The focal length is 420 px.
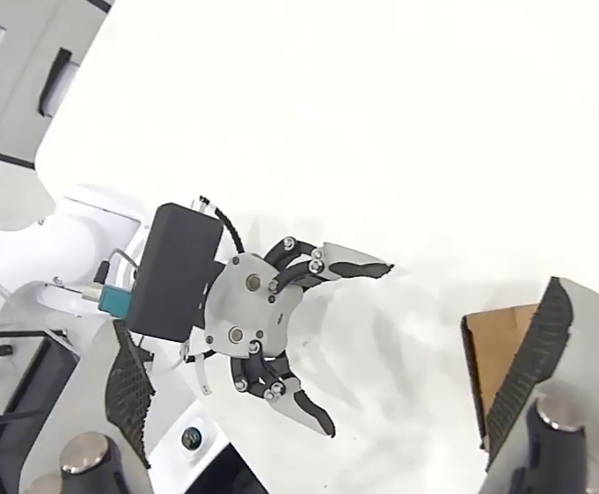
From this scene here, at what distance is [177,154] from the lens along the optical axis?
49.5 cm

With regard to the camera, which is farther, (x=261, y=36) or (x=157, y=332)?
(x=261, y=36)

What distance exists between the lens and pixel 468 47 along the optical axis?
1.122 feet

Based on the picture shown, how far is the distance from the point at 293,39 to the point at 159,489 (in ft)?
2.904

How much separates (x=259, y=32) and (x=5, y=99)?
24.73 inches

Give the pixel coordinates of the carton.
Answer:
(487,352)

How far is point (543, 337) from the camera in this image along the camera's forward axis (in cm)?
9.1

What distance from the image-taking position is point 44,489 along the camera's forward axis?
77 millimetres

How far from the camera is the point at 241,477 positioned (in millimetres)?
790

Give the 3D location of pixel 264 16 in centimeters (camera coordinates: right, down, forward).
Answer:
(-3.7, -23.3, 45.8)

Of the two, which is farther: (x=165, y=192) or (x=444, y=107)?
(x=165, y=192)

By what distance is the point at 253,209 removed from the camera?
0.432 m

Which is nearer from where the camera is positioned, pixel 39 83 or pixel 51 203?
pixel 39 83

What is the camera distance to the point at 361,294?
14.17 inches

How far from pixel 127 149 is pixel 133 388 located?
0.483 metres

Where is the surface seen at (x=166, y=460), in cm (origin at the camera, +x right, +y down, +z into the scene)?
(-28.6, 44.8, 86.6)

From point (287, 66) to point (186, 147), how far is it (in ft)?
0.466

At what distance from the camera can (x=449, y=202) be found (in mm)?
332
